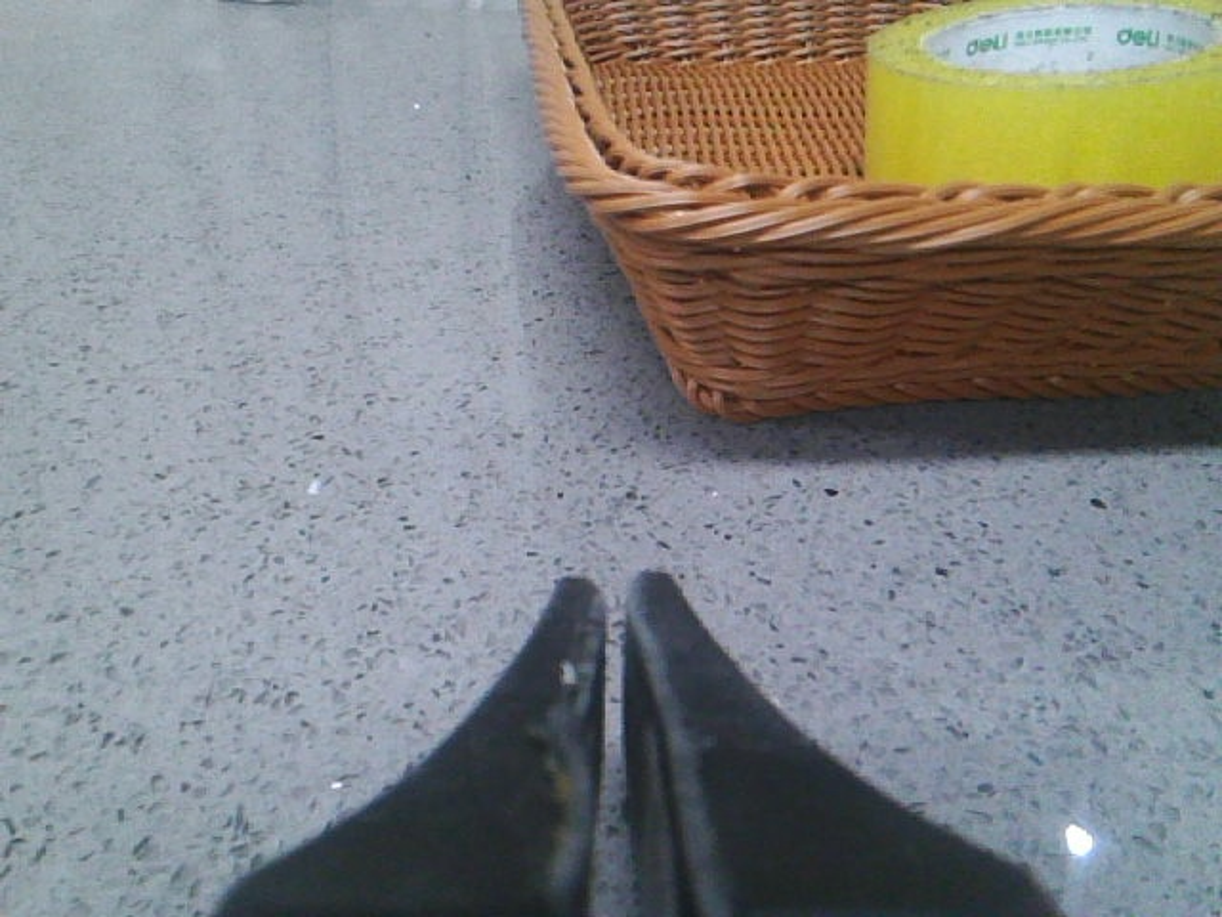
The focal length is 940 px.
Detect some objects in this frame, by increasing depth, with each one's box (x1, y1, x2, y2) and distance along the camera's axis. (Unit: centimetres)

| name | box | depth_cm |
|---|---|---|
| yellow tape roll | [865, 0, 1222, 187] | 23.9 |
| brown wicker basket | [521, 0, 1222, 420] | 36.4 |

